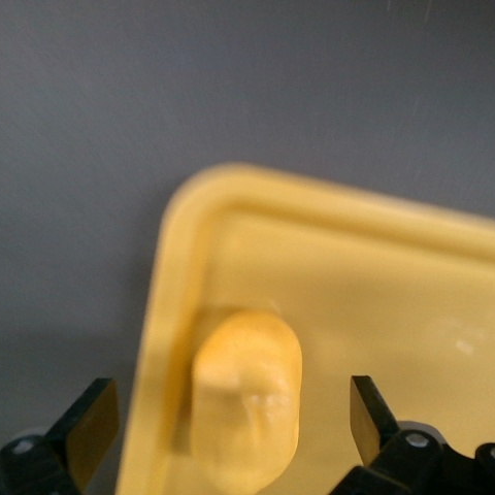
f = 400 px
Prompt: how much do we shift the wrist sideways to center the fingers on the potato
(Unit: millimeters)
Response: Taken left-right from the claw, the potato is located 4 millimetres right.

